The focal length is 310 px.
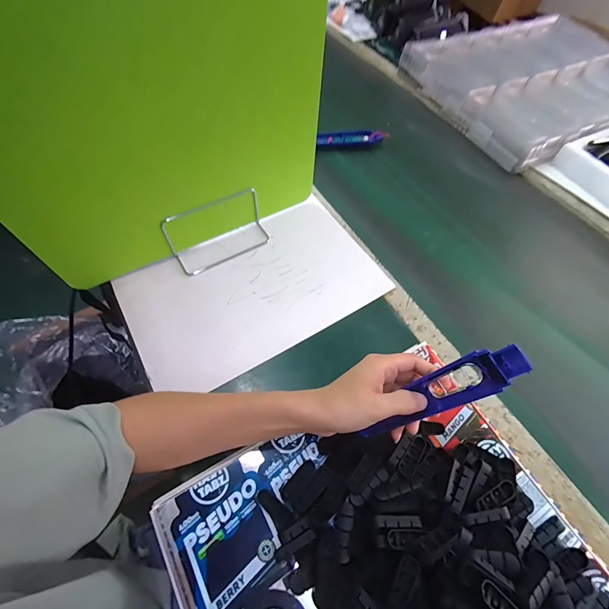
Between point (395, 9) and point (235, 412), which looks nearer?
point (235, 412)

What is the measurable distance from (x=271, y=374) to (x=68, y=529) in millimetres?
242

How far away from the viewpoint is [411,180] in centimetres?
66.5

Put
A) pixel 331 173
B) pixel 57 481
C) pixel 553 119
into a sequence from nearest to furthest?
pixel 57 481 → pixel 331 173 → pixel 553 119

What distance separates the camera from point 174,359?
0.42m

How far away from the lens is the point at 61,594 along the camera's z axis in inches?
9.45

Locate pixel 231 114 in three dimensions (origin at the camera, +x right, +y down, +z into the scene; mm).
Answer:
(-88, -228, 378)

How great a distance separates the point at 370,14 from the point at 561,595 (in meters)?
1.36

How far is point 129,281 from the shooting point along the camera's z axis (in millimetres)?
475

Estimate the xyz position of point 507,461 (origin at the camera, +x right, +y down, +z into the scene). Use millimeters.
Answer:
(223, 173, 346)

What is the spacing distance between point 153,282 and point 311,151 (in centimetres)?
31.5

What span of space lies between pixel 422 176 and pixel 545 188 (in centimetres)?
24.2

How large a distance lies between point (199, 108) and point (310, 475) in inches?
16.24

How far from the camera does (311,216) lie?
0.55 metres

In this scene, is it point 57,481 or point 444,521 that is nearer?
point 57,481

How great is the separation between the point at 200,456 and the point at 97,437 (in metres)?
0.10

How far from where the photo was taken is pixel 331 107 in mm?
792

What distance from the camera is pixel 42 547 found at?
23.9cm

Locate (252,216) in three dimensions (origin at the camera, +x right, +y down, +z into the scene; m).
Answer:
(-0.087, -0.146, 0.526)

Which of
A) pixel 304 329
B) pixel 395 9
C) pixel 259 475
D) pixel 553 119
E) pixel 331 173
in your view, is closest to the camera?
pixel 259 475

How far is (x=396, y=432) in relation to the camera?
0.33m

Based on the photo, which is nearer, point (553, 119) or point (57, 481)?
point (57, 481)

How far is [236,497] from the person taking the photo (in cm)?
33.4
